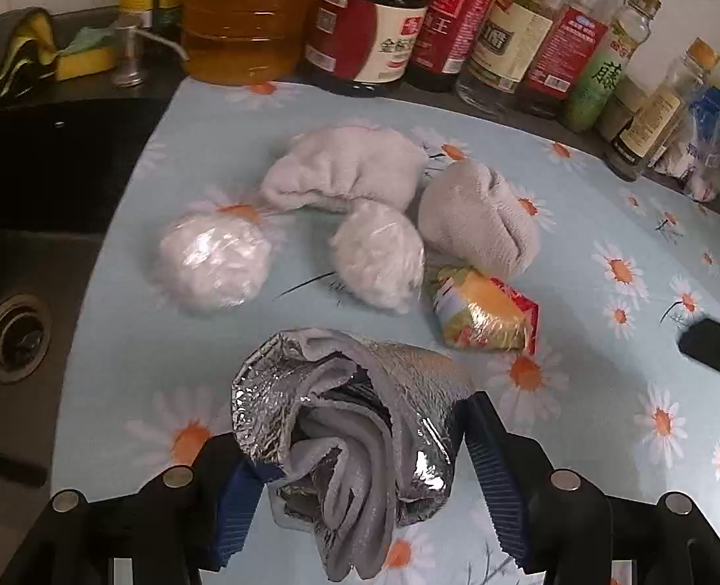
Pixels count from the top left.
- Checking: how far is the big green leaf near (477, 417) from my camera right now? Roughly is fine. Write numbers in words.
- Not in view
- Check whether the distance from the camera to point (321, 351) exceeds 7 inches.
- Nope
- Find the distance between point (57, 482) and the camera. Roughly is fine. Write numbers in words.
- Five inches
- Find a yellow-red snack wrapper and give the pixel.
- (482, 315)
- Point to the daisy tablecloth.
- (603, 230)
